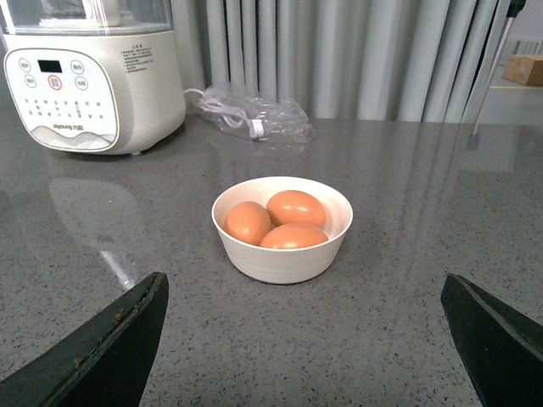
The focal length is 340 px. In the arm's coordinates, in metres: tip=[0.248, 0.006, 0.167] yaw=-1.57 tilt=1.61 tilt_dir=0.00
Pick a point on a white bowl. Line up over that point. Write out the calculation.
White bowl: at (293, 264)
Spot straight below the gripper: below the image
Gap right in the image ≈ 0.005 m
Gap up in the image ≈ 0.123 m
Image right, in the arm's axes = (cos(yaw), sin(yaw)) = (cos(-1.57), sin(-1.57)) = (0.001, -1.000)
Image up, in the arm's axes = (-sin(yaw), cos(yaw)) = (1.000, 0.001)
Move = gap right × image right + gap up × image up = 0.005 × (0.001, -1.000) + 0.123 × (1.000, 0.001) = (0.123, -0.005) m
Goal = tip + move = (0.248, 0.006) + (0.123, -0.005) = (0.371, 0.001) m
Length of the move = √(0.123² + (-0.005)²) = 0.123 m
Lined up before moving (within 0.02 m)? 0.123 ≥ 0.02, so no
